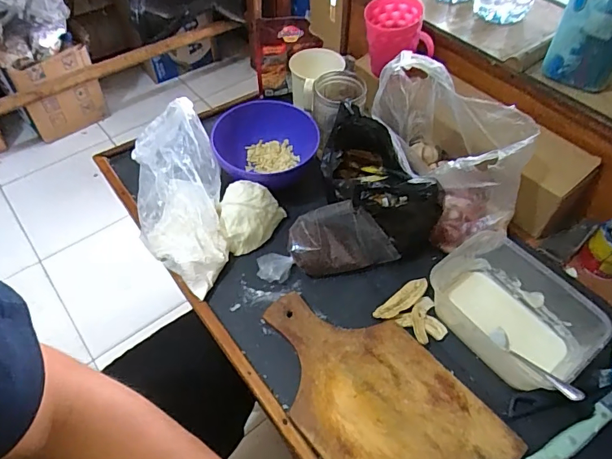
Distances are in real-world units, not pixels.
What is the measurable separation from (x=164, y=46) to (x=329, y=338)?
1516 millimetres

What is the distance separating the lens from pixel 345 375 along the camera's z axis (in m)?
0.50

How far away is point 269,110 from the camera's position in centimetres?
67.8

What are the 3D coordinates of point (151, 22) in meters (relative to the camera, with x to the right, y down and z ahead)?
(-0.573, -0.763, 1.658)

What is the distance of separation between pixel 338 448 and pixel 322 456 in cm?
1.8

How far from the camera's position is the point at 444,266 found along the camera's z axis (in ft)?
1.72

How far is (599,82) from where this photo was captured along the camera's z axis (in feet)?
1.83

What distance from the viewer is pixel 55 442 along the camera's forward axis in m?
0.31

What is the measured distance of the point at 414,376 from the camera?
1.634ft

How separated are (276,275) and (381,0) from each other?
16.73 inches

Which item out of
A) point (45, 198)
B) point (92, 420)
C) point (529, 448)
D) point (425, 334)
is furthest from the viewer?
point (45, 198)

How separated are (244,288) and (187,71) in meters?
1.47

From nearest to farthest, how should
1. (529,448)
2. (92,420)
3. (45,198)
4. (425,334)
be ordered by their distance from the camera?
(92,420), (529,448), (425,334), (45,198)

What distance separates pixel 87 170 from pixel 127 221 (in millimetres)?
290

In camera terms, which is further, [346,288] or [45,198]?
[45,198]

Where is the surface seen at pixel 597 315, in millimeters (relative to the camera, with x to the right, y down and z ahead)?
(300, 88, 462)

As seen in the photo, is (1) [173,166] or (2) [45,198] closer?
(1) [173,166]

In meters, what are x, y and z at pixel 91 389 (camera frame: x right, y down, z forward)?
(-0.156, 0.116, 0.327)

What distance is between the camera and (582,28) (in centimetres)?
53.2

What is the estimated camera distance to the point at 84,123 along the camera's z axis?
5.512 ft

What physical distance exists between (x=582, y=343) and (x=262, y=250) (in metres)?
0.39

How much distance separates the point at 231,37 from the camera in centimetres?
176.8

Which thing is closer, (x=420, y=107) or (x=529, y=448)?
(x=529, y=448)
